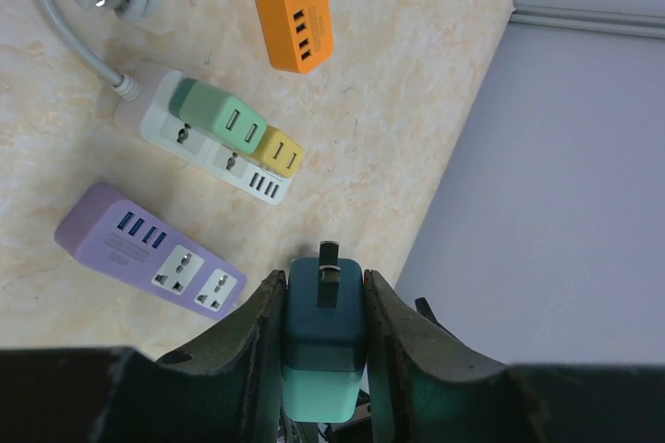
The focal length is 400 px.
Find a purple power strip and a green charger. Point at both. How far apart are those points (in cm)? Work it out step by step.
Purple power strip: pixel (114, 237), depth: about 25.2 cm
Green charger: pixel (201, 105), depth: about 23.2 cm
Difference across the image: about 9.9 cm
Depth difference = 25.2 - 23.2 = 2.0 cm
Distance = sqrt(difference across the image^2 + depth difference^2) = sqrt(9.9^2 + 2.0^2) = 10.1 cm
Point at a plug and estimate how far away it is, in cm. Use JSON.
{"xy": [294, 18], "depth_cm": 30.1}
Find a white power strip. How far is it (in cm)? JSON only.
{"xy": [145, 119], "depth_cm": 23.7}
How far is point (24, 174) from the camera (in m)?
0.225
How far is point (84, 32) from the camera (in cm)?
22.2
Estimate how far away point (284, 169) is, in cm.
28.6
